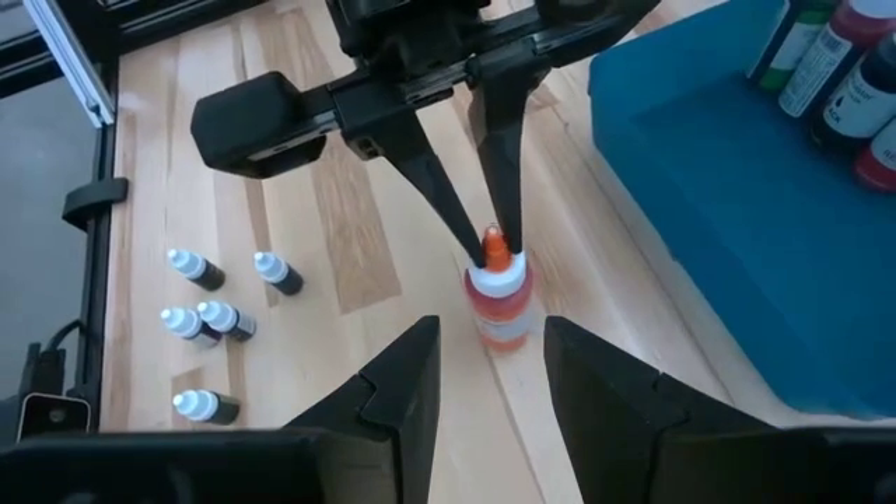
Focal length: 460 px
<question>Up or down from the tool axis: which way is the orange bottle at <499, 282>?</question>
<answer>Move the gripper down.</answer>
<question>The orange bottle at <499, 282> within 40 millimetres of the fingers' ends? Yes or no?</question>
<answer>no</answer>
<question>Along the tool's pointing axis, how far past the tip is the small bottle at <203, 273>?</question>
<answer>21.0 centimetres more.</answer>
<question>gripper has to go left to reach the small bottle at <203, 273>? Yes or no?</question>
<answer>yes</answer>
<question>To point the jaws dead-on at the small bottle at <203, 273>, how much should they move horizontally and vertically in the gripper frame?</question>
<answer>Move 19.2 centimetres to the left and 7.4 centimetres down.</answer>
